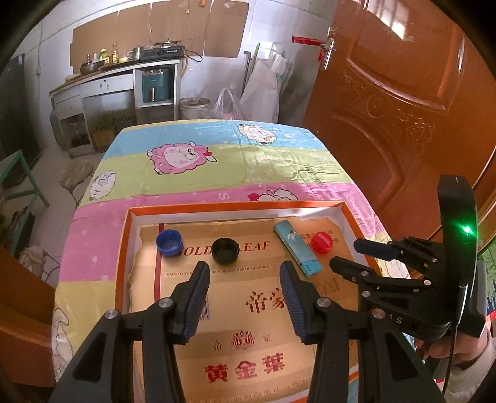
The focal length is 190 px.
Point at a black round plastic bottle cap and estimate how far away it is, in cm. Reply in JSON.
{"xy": [225, 250], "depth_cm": 20.8}
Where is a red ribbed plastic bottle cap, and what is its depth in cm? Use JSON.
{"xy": [322, 242], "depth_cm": 23.3}
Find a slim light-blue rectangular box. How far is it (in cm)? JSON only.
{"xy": [298, 250], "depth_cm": 22.0}
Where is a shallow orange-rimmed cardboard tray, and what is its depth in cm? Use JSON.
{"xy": [236, 206], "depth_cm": 23.1}
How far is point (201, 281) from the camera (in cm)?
10.0
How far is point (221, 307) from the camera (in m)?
0.171
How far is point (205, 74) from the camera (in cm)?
139.9
